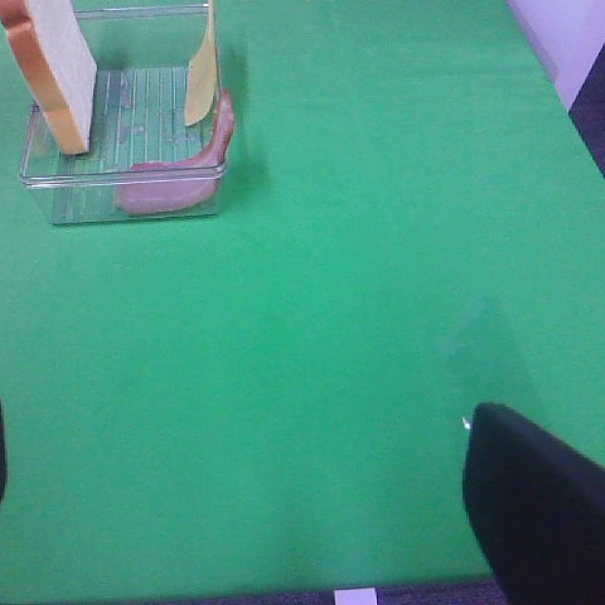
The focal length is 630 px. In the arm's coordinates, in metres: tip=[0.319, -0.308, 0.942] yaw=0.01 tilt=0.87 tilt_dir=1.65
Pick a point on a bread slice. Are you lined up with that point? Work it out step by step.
Bread slice: at (46, 38)
Spot straight below the gripper: (262, 557)
Gap right in the picture: about -0.134 m
Gap up in the picture: about 0.307 m
Picture right, in the arm's axes = (cos(yaw), sin(yaw)) = (cos(0.01), sin(0.01)) = (1.000, 0.010)
Picture up, in the arm's axes = (-sin(yaw), cos(yaw)) = (-0.010, 1.000)
Move = gap right * picture right + gap up * picture up = -0.134 * (1.000, 0.010) + 0.307 * (-0.010, 1.000) = (-0.137, 0.306) m
Target = tip + move = (0.319, -0.308) + (-0.137, 0.306) = (0.182, -0.002) m
Length of the move = sqrt((-0.137)^2 + 0.306^2) = 0.335 m
Lined up (within 0.02 m)? 0.335 >= 0.02, so no
